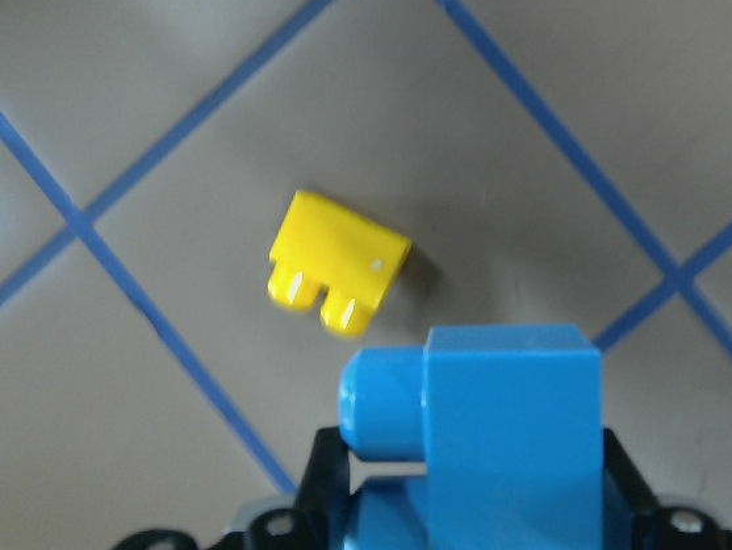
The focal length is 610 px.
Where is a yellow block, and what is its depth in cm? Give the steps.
Position in the image: (329, 248)
Edges: (277, 238), (385, 292)
Apparent size = √((385 - 277)² + (292 - 238)²) = 121 px
Actual size ≈ 6.5 cm
Depth = focal length × actual size / apparent size = 610 × 6.5 / 121 = 32.8 cm
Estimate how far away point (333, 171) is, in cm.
34.1
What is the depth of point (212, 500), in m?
0.360
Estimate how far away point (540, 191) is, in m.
0.332
